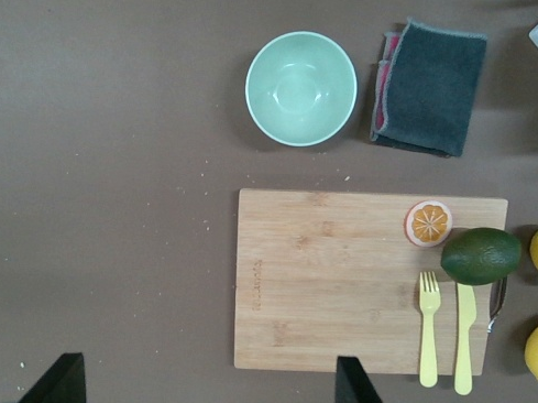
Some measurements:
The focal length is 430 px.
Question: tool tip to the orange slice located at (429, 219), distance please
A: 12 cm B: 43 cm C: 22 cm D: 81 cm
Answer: B

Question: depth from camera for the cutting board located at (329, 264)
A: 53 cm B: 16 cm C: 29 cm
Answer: A

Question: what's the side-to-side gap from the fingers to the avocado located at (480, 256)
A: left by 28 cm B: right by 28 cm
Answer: B

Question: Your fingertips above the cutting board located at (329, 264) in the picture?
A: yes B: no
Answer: B

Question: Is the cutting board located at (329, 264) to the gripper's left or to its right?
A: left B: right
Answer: B

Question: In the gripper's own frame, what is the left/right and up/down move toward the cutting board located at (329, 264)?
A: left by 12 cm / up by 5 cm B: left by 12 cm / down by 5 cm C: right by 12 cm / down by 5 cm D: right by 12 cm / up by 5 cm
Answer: C

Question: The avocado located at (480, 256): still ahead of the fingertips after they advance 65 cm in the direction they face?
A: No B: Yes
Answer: A

